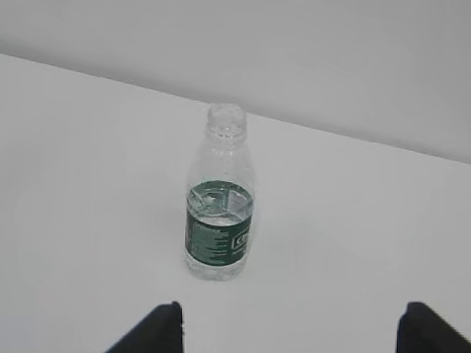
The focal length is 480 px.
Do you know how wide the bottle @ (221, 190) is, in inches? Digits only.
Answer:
2.2
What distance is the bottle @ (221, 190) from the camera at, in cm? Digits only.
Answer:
39.5
